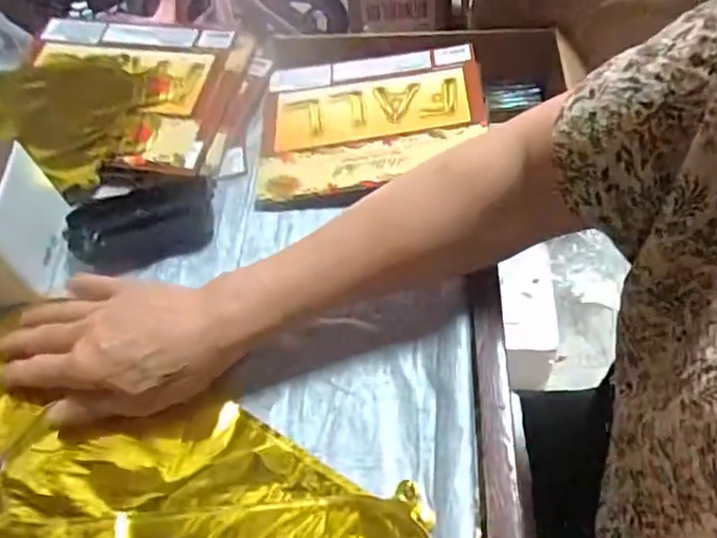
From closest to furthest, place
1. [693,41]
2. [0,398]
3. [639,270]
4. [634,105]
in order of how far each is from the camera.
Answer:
[693,41], [634,105], [639,270], [0,398]

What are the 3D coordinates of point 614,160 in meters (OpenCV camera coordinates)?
(0.133, -0.056, 0.309)

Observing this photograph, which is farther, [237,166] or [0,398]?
[237,166]

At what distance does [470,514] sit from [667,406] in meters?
0.13

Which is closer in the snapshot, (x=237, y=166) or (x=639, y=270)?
(x=639, y=270)

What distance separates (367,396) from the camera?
404mm

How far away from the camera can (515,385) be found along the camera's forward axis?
109.2cm

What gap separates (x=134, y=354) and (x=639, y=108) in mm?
317

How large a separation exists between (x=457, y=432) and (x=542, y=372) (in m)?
0.74

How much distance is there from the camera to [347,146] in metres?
0.52

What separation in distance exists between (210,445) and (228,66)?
344mm

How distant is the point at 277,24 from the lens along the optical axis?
162.3cm

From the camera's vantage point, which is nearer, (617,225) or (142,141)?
(617,225)

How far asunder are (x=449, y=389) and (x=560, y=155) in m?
0.16

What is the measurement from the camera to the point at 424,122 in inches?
20.20

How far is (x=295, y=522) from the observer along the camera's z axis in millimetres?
364

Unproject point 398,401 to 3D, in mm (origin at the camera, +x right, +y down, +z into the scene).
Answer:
(26, 86, 398)

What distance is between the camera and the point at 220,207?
505 millimetres

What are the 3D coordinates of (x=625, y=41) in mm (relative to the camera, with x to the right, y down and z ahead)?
(622, -530, 1382)

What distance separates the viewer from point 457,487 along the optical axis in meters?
0.36

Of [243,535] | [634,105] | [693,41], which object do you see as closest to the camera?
[693,41]

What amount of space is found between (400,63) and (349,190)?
0.501 feet

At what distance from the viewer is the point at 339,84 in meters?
0.56
